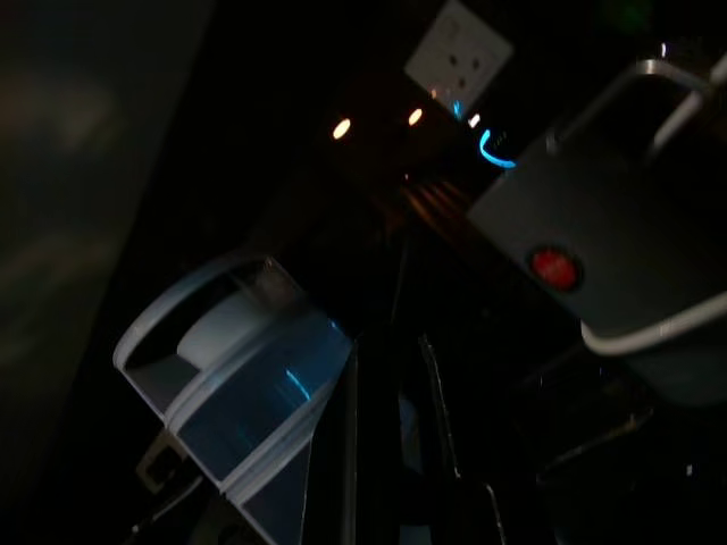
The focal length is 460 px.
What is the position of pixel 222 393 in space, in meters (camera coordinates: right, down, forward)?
(-0.153, 0.145, 0.499)

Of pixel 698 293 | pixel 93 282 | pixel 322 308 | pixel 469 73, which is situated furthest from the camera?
pixel 93 282

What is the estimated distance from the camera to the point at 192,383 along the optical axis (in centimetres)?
50.5

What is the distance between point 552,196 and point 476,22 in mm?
214

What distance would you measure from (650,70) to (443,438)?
26.4 centimetres

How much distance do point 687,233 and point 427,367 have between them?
13.83 inches

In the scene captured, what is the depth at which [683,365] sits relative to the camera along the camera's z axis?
13.81 inches

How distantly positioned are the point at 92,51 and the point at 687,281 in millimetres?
609

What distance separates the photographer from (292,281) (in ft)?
2.063

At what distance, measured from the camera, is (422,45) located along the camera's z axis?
48.6 centimetres

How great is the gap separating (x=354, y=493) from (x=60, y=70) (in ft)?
1.935

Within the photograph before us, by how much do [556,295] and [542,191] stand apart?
9.9 centimetres

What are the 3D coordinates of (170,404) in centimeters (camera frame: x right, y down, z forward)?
(-21.7, 16.4, 51.8)

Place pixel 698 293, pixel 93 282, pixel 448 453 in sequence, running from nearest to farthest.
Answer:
pixel 448 453 → pixel 698 293 → pixel 93 282

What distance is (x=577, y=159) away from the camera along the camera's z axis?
0.343 meters

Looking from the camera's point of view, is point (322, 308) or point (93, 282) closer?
point (322, 308)

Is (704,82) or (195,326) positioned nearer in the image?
(704,82)

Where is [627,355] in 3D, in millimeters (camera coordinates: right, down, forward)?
(226, 81, 385)

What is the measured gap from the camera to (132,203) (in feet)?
2.406

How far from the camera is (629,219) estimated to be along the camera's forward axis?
13.41 inches

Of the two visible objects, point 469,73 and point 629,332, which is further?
point 469,73

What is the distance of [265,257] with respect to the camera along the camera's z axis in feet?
2.054

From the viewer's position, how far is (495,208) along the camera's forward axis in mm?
381
